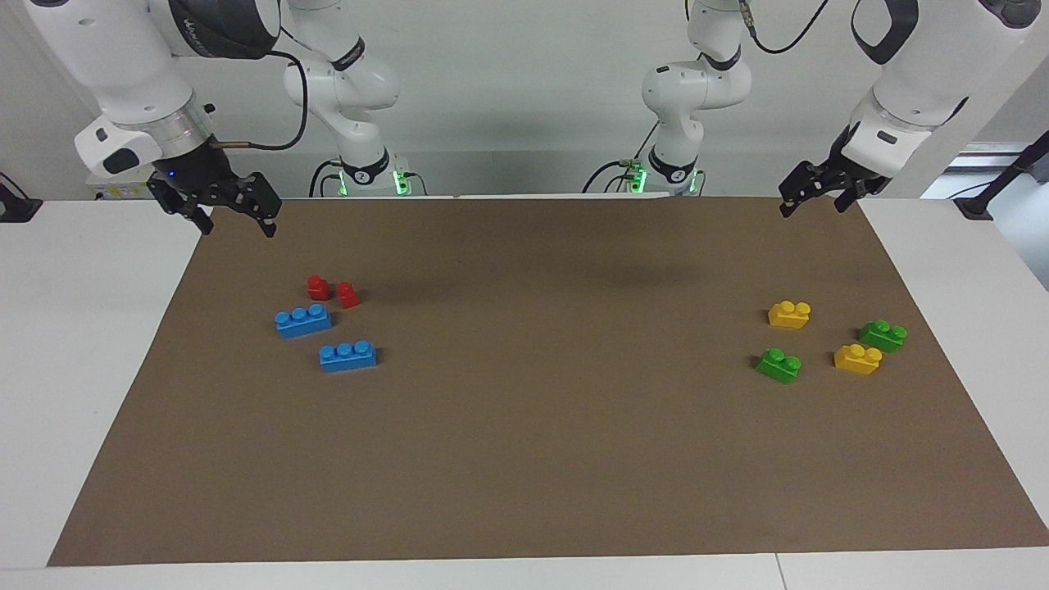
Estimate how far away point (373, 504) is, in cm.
82.7
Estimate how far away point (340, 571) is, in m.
0.768
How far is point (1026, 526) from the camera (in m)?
0.828
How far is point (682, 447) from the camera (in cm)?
89.2
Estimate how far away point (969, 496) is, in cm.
85.6
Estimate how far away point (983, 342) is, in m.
1.035
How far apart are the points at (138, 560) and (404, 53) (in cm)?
143.8
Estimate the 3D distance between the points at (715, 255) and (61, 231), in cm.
149.0
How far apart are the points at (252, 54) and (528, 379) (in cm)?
66.7
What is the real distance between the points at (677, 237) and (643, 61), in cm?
78.0
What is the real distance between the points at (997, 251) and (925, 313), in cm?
31.7
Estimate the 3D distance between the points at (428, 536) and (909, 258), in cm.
119.9
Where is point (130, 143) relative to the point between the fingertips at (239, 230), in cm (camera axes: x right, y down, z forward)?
-0.2, -6.5, -19.5
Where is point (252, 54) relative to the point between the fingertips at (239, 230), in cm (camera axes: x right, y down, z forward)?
10.8, -17.1, -16.6
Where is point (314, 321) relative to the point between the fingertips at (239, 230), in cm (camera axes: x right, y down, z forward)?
-1.0, 14.4, 27.6
